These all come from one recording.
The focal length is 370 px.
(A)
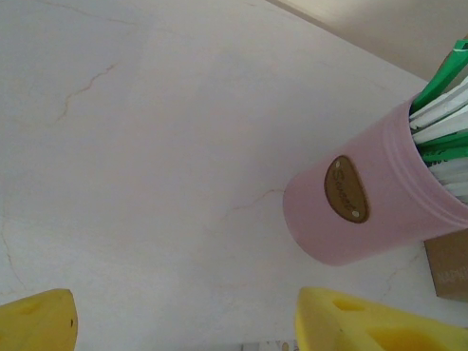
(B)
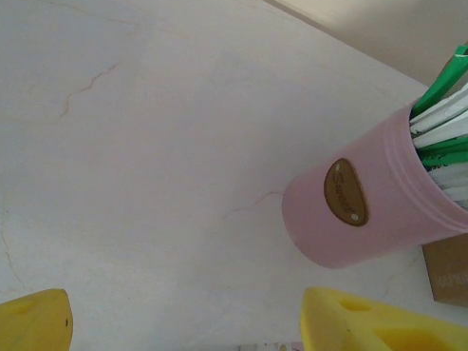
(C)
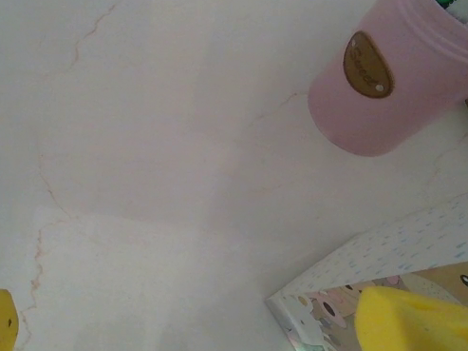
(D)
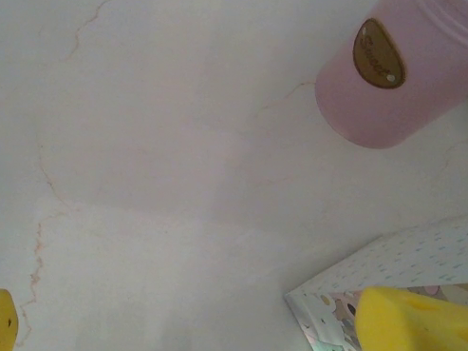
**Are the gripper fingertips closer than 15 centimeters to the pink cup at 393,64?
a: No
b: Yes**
a

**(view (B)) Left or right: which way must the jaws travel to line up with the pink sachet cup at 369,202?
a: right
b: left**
a

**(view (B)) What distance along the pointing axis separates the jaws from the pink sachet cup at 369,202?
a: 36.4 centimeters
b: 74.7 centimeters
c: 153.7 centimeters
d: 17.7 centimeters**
d

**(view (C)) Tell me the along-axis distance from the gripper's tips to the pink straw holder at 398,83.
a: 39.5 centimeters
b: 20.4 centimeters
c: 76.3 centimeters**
b

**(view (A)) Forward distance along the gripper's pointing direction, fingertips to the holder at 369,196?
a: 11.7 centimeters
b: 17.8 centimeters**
b

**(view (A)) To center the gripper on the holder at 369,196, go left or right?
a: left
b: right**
b

